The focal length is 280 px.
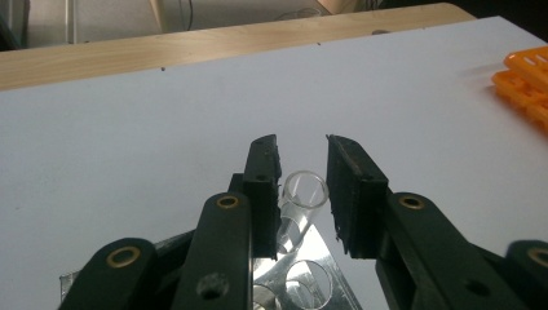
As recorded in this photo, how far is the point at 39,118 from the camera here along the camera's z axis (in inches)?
9.26

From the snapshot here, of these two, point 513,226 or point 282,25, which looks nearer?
point 513,226

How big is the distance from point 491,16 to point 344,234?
4.447 feet

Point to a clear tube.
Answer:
(304, 190)

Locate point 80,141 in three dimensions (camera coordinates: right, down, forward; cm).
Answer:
(-15.6, -1.1, 22.6)

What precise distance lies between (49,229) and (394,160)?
272mm

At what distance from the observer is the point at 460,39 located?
43.4 cm

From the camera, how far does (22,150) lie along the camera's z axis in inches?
8.40

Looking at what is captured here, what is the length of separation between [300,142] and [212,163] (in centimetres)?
8.1

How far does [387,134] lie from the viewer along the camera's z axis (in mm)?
277

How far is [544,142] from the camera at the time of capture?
0.301m

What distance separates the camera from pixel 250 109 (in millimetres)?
275

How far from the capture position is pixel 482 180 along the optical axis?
0.256 metres

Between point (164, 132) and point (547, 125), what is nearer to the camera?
point (164, 132)

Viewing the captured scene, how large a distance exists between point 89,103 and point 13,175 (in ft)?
0.271

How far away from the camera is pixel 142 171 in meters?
0.216

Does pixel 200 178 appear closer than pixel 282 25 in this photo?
Yes

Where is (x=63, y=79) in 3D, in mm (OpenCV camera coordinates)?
(-222, -80, 294)
